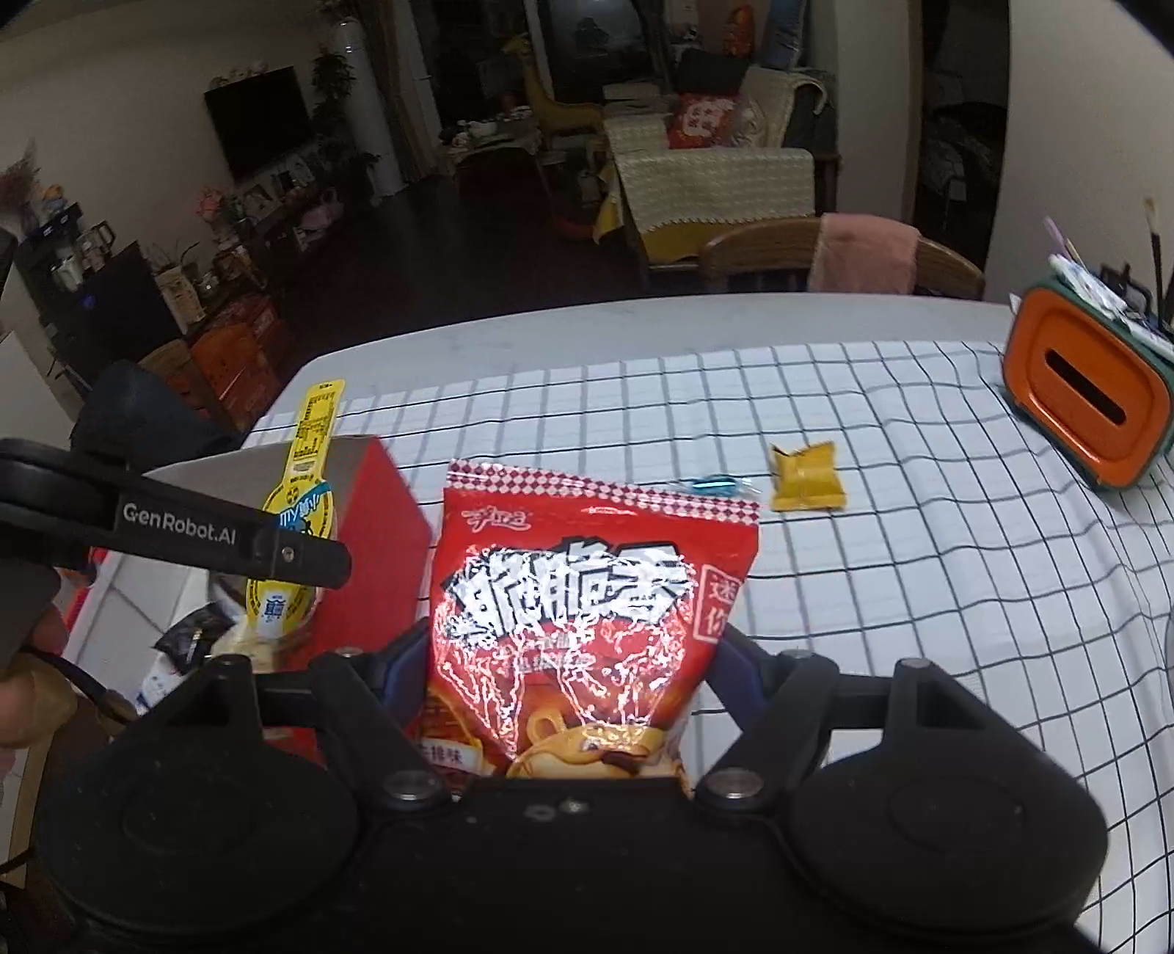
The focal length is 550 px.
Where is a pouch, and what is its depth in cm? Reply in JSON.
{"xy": [301, 514], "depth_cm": 21.2}
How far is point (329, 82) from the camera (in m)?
2.951
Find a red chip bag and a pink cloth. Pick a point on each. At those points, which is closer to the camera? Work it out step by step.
Red chip bag: pixel (587, 587), depth ≈ 13.3 cm
Pink cloth: pixel (858, 257), depth ≈ 65.7 cm
Comparison: 13.3 < 65.7
Answer: red chip bag
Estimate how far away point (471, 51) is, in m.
3.289
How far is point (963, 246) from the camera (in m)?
2.174
